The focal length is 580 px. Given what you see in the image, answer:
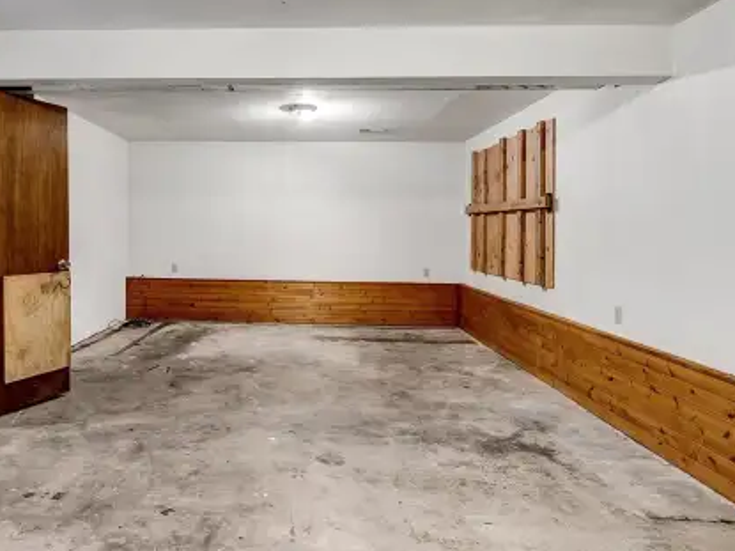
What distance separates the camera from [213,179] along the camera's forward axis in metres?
7.80

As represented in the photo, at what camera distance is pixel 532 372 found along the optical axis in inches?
217

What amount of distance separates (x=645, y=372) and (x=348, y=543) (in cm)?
225

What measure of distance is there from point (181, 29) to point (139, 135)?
163 inches

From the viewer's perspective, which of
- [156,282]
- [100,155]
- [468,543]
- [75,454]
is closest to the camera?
[468,543]

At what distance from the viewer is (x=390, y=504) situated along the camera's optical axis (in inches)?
110

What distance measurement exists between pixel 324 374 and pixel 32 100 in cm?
325

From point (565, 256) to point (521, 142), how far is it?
1.43 meters

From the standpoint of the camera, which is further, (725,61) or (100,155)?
(100,155)

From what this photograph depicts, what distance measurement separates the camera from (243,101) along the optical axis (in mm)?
5138

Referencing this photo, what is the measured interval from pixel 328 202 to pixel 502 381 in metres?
3.69

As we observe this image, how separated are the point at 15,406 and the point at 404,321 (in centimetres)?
512

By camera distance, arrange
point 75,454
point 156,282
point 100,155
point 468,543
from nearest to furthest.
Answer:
1. point 468,543
2. point 75,454
3. point 100,155
4. point 156,282

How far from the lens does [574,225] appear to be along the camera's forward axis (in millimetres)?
4823

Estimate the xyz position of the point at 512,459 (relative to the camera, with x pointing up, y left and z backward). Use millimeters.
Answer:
(-1023, -789, -3445)

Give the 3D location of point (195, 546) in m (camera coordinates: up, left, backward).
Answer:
(-1.08, 0.69, -2.30)

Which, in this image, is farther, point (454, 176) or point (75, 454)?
point (454, 176)

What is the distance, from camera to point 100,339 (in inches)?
252

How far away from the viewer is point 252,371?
527cm

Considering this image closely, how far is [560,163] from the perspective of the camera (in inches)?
200

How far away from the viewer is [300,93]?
4.68m

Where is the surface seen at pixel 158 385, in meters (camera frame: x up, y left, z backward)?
(-0.90, 1.73, -4.66)

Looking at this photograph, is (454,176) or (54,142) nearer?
(54,142)
